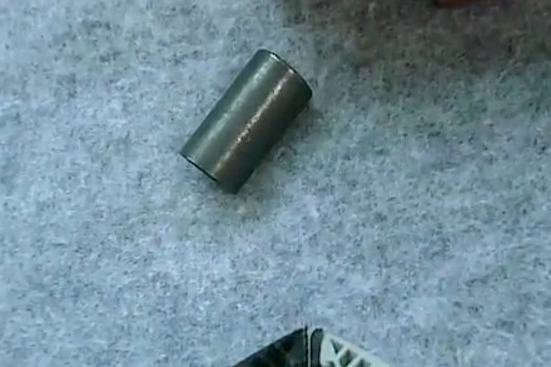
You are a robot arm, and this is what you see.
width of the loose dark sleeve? About 0.7in.
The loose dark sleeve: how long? I'd put the loose dark sleeve at 1.3in.
